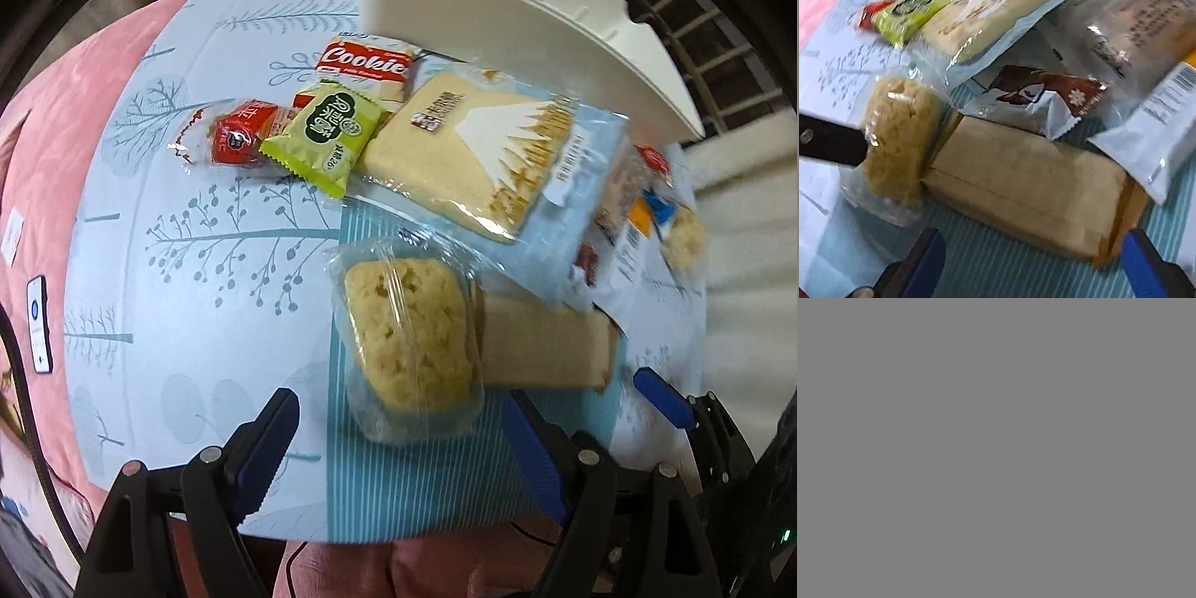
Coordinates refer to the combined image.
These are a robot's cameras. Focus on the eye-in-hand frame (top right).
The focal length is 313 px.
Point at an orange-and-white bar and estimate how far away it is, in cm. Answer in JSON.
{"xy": [1184, 111], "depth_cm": 16.8}
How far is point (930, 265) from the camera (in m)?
0.10
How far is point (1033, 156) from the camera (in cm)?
18.0
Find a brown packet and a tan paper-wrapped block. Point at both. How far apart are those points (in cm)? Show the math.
Brown packet: at (1048, 96), depth ~ 18.0 cm
Tan paper-wrapped block: at (1032, 182), depth ~ 17.4 cm
Difference across the image ~ 5.0 cm
Depth difference = 18.0 - 17.4 = 0.6 cm
Straight-line distance = sqrt(difference across the image**2 + depth difference**2) = sqrt(5.0**2 + 0.6**2) = 5.0 cm
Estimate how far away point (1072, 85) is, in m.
0.18
